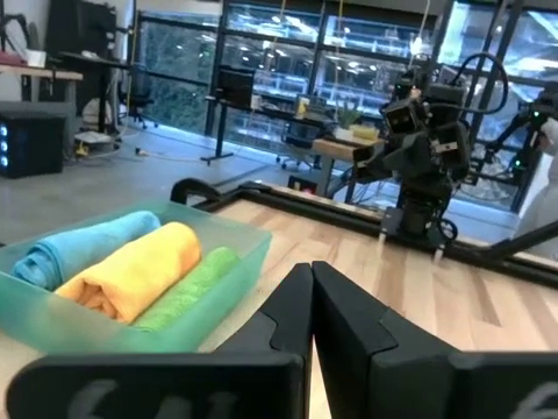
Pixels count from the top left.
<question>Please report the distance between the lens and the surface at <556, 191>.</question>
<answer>187.8 cm</answer>
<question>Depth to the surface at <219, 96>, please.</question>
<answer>452.6 cm</answer>
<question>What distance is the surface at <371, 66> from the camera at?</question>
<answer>419.0 cm</answer>
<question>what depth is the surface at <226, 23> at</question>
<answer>444.7 cm</answer>
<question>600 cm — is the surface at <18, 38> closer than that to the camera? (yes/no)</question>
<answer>yes</answer>
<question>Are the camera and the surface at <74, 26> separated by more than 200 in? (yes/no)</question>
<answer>no</answer>
